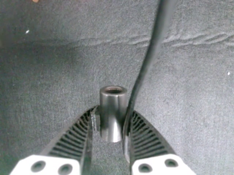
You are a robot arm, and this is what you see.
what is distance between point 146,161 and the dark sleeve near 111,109 about 4.4 cm
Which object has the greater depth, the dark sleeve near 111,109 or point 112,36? point 112,36
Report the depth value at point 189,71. about 21.6 cm
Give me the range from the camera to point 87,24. about 21.3 cm
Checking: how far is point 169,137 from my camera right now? about 22.9 cm
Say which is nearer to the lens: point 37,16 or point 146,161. point 146,161
